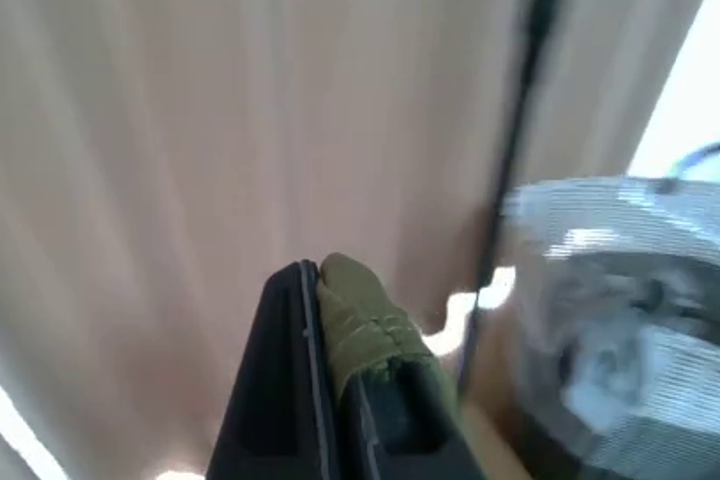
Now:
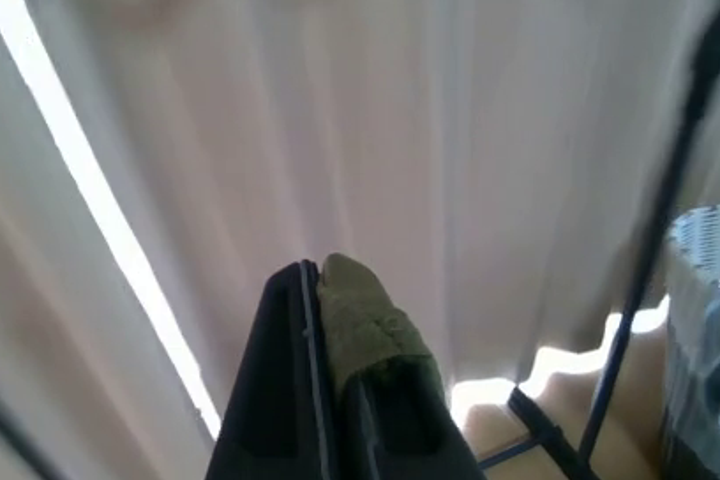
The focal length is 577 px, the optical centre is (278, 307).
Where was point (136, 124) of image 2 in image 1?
out of view
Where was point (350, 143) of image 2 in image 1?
[168, 120]
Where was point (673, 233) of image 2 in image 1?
[515, 212]
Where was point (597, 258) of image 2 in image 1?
[441, 240]
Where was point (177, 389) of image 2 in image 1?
out of view
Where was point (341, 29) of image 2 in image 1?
out of view
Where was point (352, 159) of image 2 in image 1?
[173, 139]
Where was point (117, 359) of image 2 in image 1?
out of view
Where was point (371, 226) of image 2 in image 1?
[205, 217]
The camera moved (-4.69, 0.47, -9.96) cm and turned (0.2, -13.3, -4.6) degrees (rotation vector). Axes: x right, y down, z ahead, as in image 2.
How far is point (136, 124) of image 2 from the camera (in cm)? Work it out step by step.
Same point in image 1: out of view, so can't triangulate
Depth by eye ≈ 57.9 cm
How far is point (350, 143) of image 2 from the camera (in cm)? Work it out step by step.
Same point in image 1: (168, 120)
Lens distortion: small
With the camera's turn undone = (168, 120) rotated by (-0.2, 13.3, 4.6) degrees = (318, 122)
Parallax in x = 318 - 350 = -32 px
Pixels from centre = 318 - 278 = 40 px
Depth = (focal length * move right - pixels from centre * move ahead) / parallax = (577 * (-4.69) - 40 * (-9.96)) / (-32) = (-2706.13 - (-398.4)) / (-32) = -2307.73 / (-32) = 72.1 cm
